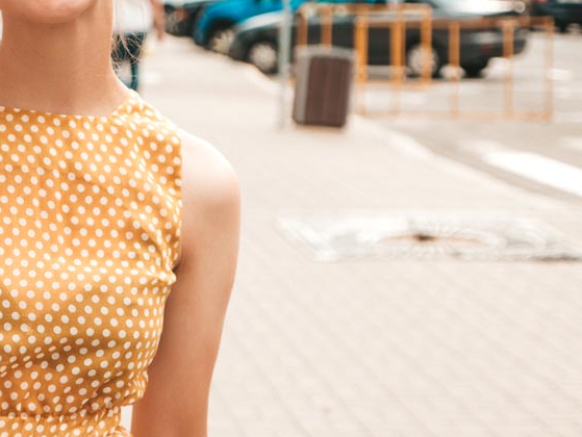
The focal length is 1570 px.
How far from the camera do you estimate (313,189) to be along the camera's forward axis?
12.0 m

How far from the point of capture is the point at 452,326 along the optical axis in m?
7.73

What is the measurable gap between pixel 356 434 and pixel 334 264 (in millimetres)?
3243

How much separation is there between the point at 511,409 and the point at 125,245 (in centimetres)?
471

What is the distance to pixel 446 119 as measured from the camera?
1813 centimetres

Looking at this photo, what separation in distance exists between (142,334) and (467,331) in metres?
5.88

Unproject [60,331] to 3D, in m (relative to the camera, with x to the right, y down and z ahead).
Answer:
(-0.26, 0.13, 1.79)

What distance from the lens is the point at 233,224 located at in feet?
6.65

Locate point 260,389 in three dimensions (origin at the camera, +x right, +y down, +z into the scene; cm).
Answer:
(-13, 71, 653)

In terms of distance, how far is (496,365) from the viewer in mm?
7043

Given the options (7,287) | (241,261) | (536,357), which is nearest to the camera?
(7,287)

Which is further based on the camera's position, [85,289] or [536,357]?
[536,357]

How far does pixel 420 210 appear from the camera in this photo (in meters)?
11.2

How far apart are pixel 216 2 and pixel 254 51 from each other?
522cm

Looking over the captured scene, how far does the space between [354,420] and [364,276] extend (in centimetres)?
278

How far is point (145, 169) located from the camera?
192 cm

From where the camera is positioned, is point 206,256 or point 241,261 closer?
point 206,256

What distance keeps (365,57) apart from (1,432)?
65.3 ft

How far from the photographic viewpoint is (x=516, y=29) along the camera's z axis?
77.8 feet

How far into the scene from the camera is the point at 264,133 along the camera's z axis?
51.3ft

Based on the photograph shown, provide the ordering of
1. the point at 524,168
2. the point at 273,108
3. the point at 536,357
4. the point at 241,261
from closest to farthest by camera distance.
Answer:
the point at 536,357
the point at 241,261
the point at 524,168
the point at 273,108

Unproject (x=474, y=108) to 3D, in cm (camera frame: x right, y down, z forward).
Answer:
(220, -132, 1925)

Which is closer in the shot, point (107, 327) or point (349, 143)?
point (107, 327)
